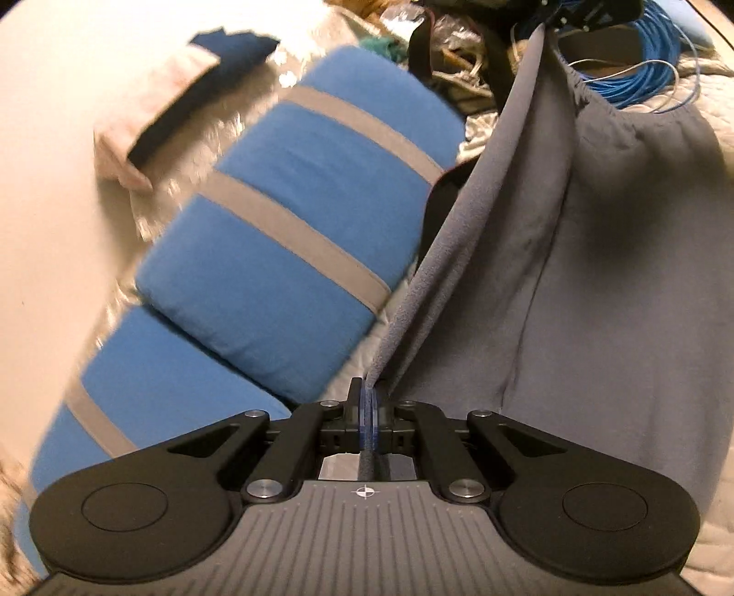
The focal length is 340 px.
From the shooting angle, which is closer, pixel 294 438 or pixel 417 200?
pixel 294 438

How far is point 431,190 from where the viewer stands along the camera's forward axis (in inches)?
18.75

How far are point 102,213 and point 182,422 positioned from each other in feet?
1.702

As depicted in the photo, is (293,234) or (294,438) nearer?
(294,438)

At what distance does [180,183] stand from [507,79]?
590mm

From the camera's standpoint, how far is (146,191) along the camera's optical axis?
46.0 centimetres

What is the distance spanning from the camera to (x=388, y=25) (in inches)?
20.08

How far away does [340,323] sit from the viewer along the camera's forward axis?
0.457m

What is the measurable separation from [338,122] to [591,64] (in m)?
0.483

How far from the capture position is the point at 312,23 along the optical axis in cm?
56.2

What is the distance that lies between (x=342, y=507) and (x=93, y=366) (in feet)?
1.609

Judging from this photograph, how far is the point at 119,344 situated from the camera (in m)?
0.389

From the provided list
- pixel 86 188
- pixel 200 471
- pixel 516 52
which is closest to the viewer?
pixel 200 471

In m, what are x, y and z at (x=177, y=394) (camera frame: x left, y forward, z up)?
(0.241, 0.386, -0.109)

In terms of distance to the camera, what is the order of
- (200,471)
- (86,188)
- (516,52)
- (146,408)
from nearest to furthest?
(200,471)
(146,408)
(516,52)
(86,188)

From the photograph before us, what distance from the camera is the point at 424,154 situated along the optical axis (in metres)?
0.503

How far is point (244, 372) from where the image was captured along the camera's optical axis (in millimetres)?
437

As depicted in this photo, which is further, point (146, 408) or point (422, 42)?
point (422, 42)

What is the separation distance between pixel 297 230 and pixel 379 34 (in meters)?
0.497

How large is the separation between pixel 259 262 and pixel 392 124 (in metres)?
0.303

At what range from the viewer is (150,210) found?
1.538 ft

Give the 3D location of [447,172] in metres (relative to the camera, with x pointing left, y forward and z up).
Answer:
(-0.124, 0.482, 0.207)

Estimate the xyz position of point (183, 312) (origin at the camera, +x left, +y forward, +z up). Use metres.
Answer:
(0.235, 0.403, -0.005)
